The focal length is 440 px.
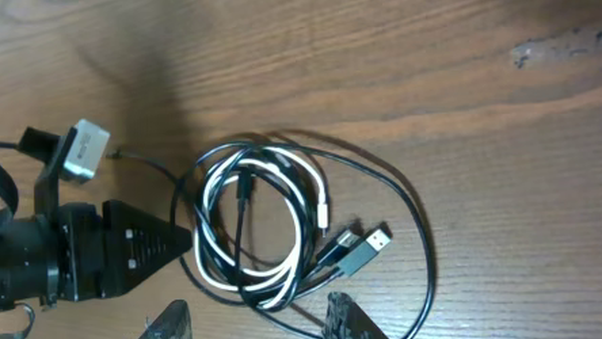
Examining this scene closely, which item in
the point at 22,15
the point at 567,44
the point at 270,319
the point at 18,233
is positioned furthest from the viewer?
the point at 22,15

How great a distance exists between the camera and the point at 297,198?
1.081 ft

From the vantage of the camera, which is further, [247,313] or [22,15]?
[22,15]

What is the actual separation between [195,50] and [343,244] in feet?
0.71

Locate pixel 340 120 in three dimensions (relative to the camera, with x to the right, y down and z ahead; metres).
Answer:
(0.028, -0.036, 0.330)

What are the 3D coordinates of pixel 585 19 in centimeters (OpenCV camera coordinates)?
(16.1, -8.6, 27.5)

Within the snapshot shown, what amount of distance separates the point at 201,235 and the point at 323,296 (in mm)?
113

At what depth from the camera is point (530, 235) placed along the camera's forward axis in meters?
0.28

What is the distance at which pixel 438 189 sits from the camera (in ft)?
0.98

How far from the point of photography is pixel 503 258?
0.925ft

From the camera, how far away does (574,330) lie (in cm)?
26.5

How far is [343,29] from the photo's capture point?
0.33 m

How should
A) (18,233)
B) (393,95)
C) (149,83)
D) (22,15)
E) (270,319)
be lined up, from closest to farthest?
(18,233), (393,95), (270,319), (149,83), (22,15)

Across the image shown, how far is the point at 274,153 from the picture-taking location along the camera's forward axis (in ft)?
1.13

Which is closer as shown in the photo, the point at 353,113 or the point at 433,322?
the point at 433,322

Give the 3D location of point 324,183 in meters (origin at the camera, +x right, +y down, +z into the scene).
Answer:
(0.017, 0.011, 0.331)

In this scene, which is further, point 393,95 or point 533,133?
point 393,95

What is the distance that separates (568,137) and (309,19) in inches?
7.51

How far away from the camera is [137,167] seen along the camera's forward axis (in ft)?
1.34

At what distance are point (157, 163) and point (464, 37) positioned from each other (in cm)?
26.9

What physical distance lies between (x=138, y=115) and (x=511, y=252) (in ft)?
1.08

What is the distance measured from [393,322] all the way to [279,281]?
0.09 metres

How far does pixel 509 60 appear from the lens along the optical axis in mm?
289
